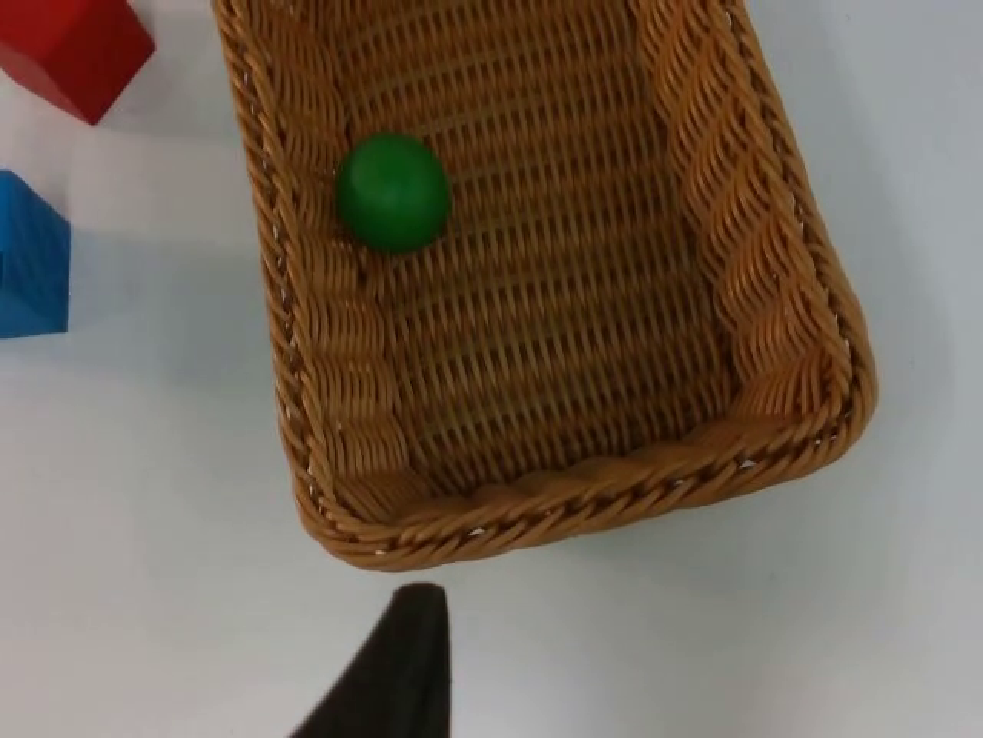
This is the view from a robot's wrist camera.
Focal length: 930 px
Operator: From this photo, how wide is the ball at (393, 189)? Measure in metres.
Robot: 0.043 metres
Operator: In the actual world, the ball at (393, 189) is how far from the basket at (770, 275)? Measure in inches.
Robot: 5.4 inches
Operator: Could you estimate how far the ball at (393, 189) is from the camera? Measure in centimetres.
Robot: 34.4 centimetres
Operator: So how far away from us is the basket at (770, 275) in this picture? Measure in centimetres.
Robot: 33.0 centimetres
